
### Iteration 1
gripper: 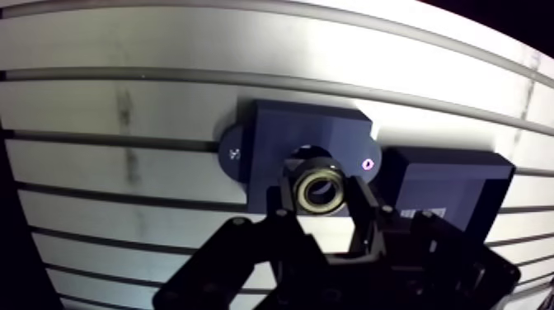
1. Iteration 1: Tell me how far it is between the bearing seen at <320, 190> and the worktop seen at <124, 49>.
15 cm
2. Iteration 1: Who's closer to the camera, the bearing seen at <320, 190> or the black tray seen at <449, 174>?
The bearing

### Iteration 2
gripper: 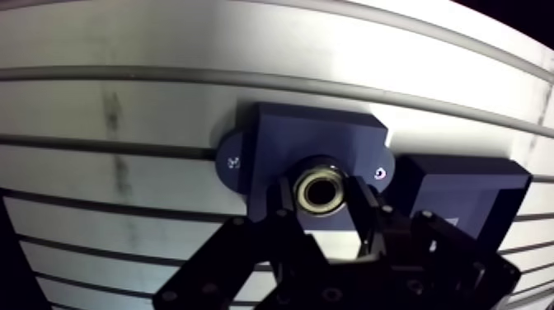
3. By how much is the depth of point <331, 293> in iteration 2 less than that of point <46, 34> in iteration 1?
9 cm
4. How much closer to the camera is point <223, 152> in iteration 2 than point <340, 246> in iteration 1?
8 cm

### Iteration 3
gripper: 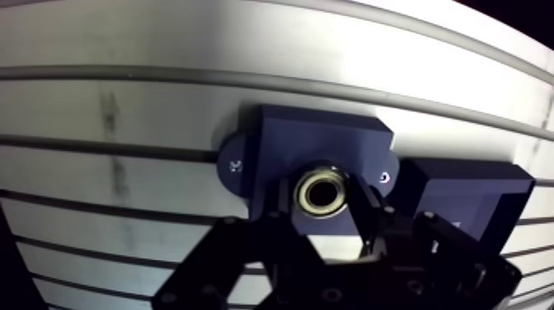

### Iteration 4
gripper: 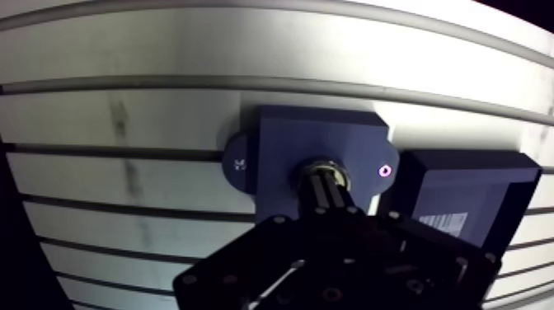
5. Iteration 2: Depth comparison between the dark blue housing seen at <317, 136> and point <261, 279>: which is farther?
Point <261, 279>

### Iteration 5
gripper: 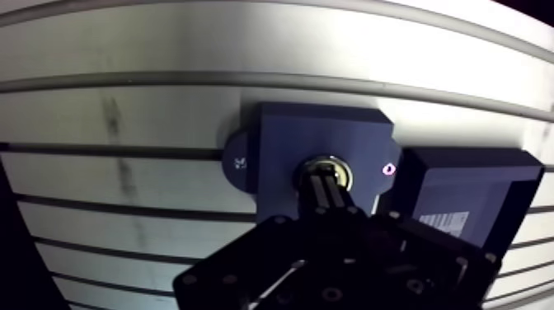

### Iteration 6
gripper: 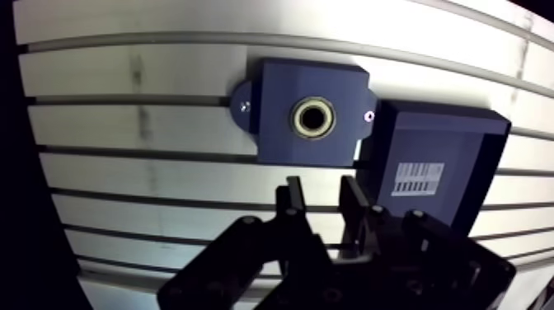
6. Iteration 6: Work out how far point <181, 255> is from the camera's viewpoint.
32 cm
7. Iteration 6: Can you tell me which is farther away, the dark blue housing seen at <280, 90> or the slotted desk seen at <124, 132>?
The slotted desk
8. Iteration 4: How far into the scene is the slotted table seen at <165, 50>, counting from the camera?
17 cm
